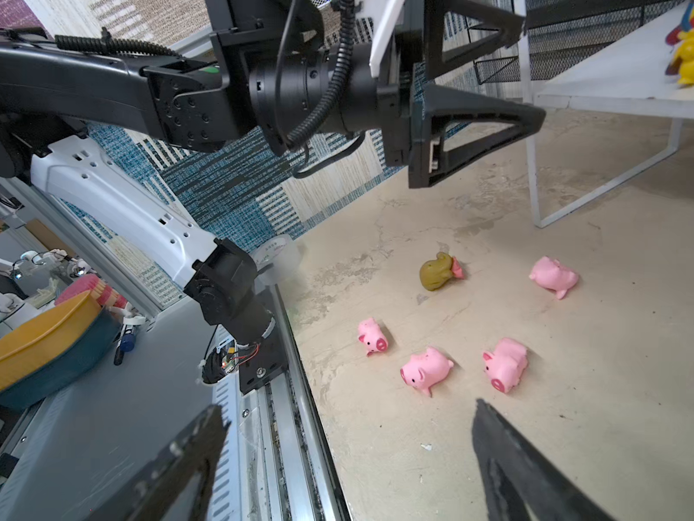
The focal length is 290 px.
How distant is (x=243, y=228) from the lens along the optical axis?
0.726m

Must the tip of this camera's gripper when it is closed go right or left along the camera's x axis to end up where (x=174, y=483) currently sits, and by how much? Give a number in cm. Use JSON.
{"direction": "left", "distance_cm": 4.0}

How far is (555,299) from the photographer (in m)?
0.305

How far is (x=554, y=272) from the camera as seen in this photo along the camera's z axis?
289 millimetres

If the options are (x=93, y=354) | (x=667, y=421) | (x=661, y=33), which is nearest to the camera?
(x=667, y=421)

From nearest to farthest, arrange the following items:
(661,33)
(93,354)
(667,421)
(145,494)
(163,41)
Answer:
(145,494), (667,421), (661,33), (163,41), (93,354)

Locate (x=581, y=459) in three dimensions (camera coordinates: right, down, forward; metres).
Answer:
(0.169, 0.134, 0.212)

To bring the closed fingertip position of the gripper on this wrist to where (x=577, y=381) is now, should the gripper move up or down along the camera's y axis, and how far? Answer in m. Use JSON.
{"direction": "down", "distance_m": 0.046}

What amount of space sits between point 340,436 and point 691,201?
1.475 ft

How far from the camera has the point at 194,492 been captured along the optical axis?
0.082 metres

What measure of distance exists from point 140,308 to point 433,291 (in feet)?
2.213

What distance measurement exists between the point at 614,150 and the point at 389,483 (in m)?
0.527

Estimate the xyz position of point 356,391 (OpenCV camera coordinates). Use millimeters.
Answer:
(11, 137, 331)

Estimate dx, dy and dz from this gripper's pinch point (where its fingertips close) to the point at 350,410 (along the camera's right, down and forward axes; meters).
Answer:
(0.005, 0.101, 0.221)

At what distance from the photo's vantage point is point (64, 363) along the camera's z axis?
0.600m

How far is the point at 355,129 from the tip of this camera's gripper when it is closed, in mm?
200

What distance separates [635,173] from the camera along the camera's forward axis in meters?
0.381

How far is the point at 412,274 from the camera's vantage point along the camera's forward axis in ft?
1.407

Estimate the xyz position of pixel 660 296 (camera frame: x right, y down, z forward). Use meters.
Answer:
(0.286, 0.030, 0.265)

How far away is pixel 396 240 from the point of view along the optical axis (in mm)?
507

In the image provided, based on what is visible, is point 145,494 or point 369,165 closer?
point 145,494

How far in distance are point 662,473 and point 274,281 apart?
0.528 meters

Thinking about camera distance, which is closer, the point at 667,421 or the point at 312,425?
the point at 667,421

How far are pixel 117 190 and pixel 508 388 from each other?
0.459 meters

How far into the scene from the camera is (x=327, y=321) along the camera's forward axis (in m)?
0.434

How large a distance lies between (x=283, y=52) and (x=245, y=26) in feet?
0.099

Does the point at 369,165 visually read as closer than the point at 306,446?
No
